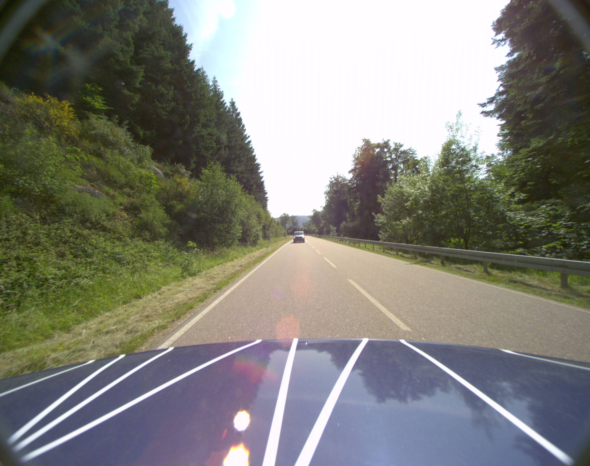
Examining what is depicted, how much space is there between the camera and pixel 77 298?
5.21 metres

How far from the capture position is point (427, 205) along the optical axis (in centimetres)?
1274

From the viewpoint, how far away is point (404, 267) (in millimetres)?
9362

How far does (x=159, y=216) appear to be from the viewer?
422 inches

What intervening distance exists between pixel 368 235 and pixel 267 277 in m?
32.8

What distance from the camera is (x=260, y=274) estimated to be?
340 inches

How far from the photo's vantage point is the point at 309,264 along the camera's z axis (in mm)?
11094

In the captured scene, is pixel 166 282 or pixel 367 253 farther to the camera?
pixel 367 253

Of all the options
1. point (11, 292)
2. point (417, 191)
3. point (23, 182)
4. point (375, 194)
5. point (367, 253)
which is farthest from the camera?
point (375, 194)

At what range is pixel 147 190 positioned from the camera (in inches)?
488

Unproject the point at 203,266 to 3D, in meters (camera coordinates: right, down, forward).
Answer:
(-4.18, 1.39, 9.32)

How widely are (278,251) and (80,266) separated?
1438 cm

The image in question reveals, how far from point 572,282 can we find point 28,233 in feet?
45.3

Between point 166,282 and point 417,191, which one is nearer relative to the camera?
point 166,282

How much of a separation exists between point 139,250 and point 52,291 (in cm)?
381

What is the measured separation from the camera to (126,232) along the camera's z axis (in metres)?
9.53

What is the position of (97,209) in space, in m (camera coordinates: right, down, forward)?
(-8.10, -1.05, 8.45)

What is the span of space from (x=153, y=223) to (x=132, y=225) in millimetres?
1110

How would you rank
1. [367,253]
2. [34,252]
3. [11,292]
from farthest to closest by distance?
[367,253] → [34,252] → [11,292]

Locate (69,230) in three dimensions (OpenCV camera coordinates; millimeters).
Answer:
(-8035, -184, 7356)

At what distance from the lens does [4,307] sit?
13.6 feet

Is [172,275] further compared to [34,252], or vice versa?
[172,275]

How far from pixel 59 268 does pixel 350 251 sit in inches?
621
